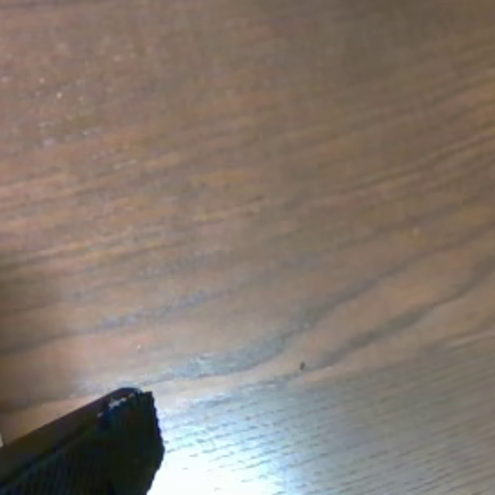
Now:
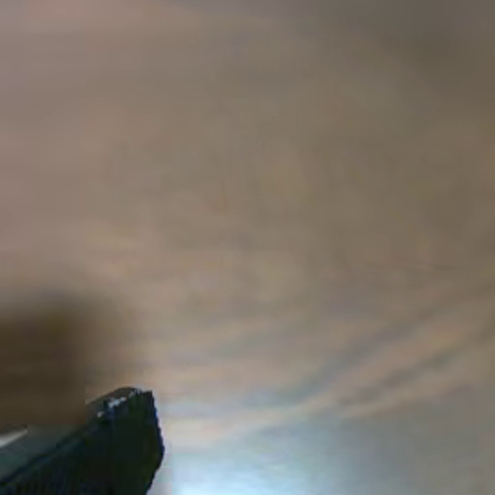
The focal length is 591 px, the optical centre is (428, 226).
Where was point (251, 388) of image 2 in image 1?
[193, 355]
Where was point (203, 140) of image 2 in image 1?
[125, 67]
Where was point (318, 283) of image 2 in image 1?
[267, 235]
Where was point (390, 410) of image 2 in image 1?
[354, 375]
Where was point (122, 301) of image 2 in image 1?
[35, 259]
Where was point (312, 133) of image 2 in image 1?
[256, 59]
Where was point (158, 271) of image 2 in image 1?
[77, 223]
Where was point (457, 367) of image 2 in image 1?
[429, 325]
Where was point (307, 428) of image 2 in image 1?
[260, 398]
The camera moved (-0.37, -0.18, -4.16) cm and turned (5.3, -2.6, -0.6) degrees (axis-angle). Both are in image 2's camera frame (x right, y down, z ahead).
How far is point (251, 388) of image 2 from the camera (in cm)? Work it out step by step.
In image 1: (193, 355)
Lens distortion: small
Without the rotation = (193, 355) rotated by (-5.3, 2.6, 0.6) degrees = (217, 409)
Disparity in x = 217 - 251 = -34 px
Pixels from centre = 217 - 428 = -211 px
Depth = (focal length * move right - pixels from centre * move ahead) / disparity = (591 * (-0.37) - (-211) * (-4.16)) / (-34) = (-218.67 - 877.76) / (-34) = -1096.43 / (-34) = 32.2 cm
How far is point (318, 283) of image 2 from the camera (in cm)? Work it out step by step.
In image 1: (267, 235)
Lens distortion: small
Without the rotation = (267, 235) rotated by (-5.3, 2.6, 0.6) degrees = (294, 288)
Disparity in x = 294 - 318 = -24 px
Pixels from centre = 294 - 428 = -134 px
Depth = (focal length * move right - pixels from centre * move ahead) / disparity = (591 * (-0.37) - (-134) * (-4.16)) / (-24) = (-218.67 - 557.44) / (-24) = -776.11 / (-24) = 32.3 cm
